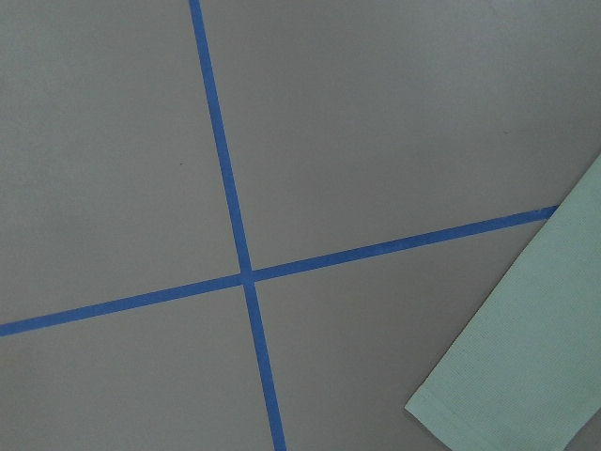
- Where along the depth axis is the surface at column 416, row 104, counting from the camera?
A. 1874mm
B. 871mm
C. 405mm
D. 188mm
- C
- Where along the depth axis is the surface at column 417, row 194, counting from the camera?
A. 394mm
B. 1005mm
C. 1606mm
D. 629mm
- A
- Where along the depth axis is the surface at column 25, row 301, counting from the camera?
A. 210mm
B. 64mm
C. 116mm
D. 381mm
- D
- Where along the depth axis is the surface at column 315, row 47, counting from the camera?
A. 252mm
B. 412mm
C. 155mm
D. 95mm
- B
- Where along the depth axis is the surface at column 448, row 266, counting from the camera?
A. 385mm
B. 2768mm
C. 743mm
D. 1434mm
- A
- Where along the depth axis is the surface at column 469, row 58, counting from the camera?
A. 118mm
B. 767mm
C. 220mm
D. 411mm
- D
